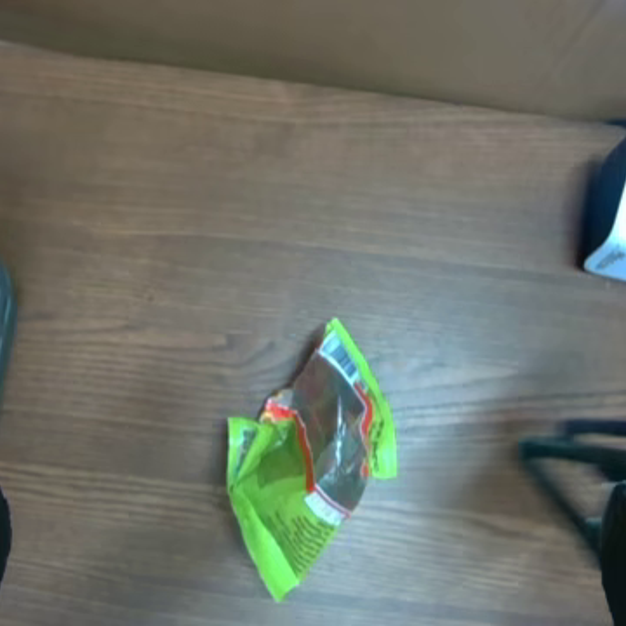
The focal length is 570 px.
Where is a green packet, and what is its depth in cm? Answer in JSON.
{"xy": [313, 449], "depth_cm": 40.4}
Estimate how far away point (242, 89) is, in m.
0.542
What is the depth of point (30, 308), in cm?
48.0
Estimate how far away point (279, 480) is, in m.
0.401
